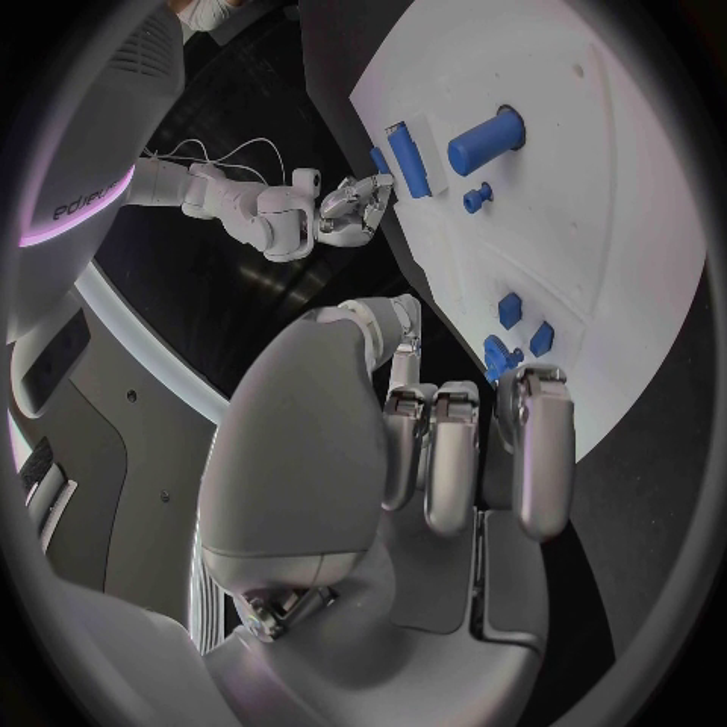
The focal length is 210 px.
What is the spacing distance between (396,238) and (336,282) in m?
0.652

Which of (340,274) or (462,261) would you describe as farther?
(340,274)

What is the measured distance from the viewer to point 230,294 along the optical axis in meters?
1.002

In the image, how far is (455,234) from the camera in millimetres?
192

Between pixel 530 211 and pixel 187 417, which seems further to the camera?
pixel 187 417

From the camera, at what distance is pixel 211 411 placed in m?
1.329

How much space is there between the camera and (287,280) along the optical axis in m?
1.025

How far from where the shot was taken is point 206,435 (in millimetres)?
1244

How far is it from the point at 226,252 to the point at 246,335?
0.468 m

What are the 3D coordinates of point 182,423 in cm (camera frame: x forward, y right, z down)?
(113.5, -134.1, 34.2)

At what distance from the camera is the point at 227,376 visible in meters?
1.388

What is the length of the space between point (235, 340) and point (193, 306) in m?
0.334

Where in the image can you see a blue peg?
[485, 141]

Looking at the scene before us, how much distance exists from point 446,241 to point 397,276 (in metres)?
0.917

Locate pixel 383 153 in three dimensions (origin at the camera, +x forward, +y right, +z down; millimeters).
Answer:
(230, 27, -240)

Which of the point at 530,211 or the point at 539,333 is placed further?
the point at 539,333

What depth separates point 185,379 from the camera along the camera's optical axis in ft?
4.056

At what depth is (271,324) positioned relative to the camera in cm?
118.2
